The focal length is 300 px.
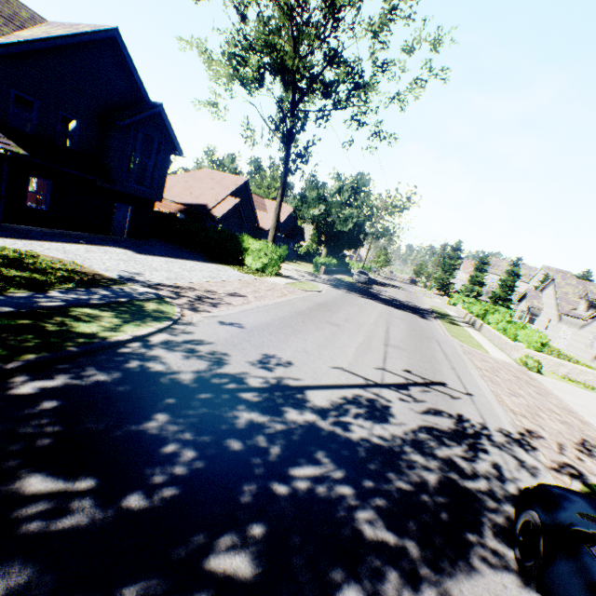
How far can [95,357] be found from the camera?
5.73m

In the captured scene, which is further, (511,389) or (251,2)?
(251,2)

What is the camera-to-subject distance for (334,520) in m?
3.71

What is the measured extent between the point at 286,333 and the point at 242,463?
614 centimetres

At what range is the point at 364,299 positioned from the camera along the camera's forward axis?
2464cm

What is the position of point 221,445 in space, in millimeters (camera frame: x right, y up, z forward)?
(-1131, -2173, 4387)

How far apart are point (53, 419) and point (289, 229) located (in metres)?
45.3

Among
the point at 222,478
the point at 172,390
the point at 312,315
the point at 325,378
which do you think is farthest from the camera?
the point at 312,315

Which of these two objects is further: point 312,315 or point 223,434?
point 312,315

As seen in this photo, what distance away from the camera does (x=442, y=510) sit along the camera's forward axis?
4.37m

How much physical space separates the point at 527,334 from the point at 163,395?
66.2 feet

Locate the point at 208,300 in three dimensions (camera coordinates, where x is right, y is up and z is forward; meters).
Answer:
(-3.44, -0.09, 11.41)

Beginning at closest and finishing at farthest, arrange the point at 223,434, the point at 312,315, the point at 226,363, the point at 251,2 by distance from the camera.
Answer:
the point at 223,434 < the point at 226,363 < the point at 312,315 < the point at 251,2

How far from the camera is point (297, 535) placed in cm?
338

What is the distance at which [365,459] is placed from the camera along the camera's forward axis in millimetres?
4992

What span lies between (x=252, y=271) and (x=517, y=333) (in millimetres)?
17595

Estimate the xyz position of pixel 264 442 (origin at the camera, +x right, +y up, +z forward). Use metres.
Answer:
(-0.52, -2.29, 4.71)

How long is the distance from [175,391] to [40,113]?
17.6m

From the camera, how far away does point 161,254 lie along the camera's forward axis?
18516 mm

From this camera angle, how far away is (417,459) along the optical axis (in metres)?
5.39

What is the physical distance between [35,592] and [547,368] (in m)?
21.6

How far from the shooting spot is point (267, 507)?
11.8 feet

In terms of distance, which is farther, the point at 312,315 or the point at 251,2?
the point at 251,2
